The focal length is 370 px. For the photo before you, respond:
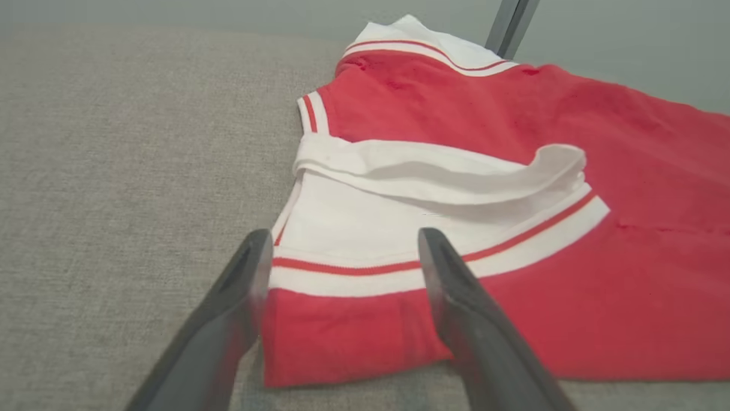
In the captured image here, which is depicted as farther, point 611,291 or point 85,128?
point 85,128

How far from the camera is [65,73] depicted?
24.5 centimetres

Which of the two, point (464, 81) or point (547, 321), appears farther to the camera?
point (464, 81)

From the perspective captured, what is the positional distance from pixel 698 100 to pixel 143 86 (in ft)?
3.29

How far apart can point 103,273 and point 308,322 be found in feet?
0.29

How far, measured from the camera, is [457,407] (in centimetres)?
12.7

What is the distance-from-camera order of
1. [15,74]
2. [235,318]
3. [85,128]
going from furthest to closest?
[15,74]
[85,128]
[235,318]

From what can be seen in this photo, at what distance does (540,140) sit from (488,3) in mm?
489

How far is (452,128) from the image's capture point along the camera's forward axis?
0.23 m

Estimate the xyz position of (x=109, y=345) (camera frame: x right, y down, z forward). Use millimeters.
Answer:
(-90, 49, 123)

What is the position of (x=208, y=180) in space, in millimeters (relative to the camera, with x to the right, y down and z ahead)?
(-79, -13, 182)

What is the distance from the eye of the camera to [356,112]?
0.23 m

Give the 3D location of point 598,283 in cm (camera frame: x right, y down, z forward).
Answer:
(10.1, 3.4, 15.7)

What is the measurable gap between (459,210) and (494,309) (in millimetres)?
94

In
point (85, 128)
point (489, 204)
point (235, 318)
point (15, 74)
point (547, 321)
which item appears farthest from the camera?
point (15, 74)

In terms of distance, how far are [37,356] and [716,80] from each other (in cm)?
107.7

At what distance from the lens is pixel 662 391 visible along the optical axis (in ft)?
0.47

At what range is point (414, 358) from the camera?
127 millimetres

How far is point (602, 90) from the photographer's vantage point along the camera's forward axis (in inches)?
10.39

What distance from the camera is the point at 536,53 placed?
68.4 centimetres

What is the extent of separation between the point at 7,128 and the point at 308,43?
0.754ft

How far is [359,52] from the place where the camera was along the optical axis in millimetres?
272

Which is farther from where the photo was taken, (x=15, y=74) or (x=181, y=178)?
(x=15, y=74)
